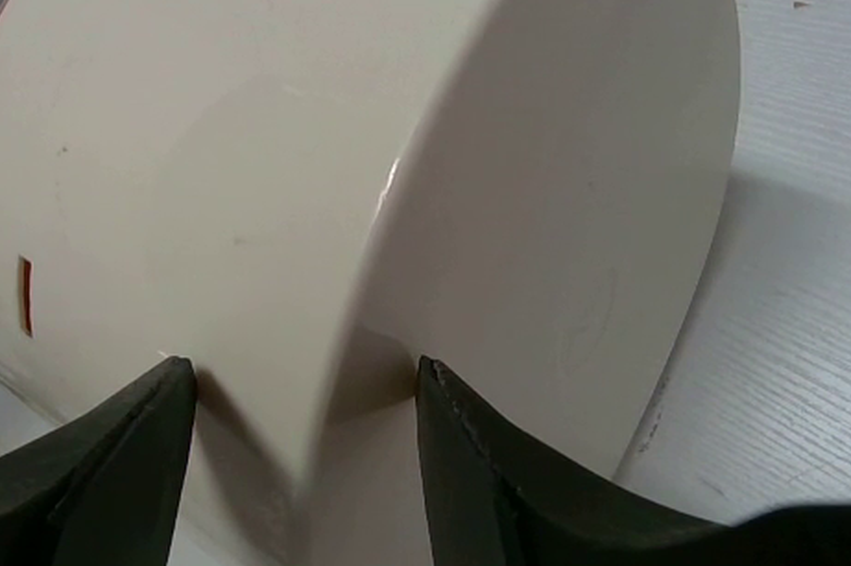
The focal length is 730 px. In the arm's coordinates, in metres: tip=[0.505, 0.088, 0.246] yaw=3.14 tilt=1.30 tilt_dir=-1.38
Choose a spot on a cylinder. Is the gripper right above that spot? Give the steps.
Cylinder: at (301, 131)
Going straight down, the gripper lands at: (306, 375)
Error right in the image ≈ 0.016 m
Error up in the image ≈ 0.039 m
Image right, in the arm's axes = (cos(yaw), sin(yaw)) = (cos(3.14), sin(3.14)) = (-1.000, 0.002)
Image up, in the arm's axes = (-sin(yaw), cos(yaw)) = (-0.002, -1.000)
Move = error right × image right + error up × image up = 0.016 × (-1.000, 0.002) + 0.039 × (-0.002, -1.000) = (-0.016, -0.039) m
New position = tip + move = (0.505, 0.088) + (-0.016, -0.039) = (0.489, 0.049) m
Distance to move = √((-0.016)² + (-0.039)²) = 0.042 m
Lined up (within 0.02 m)? 0.042 ≥ 0.02, so no
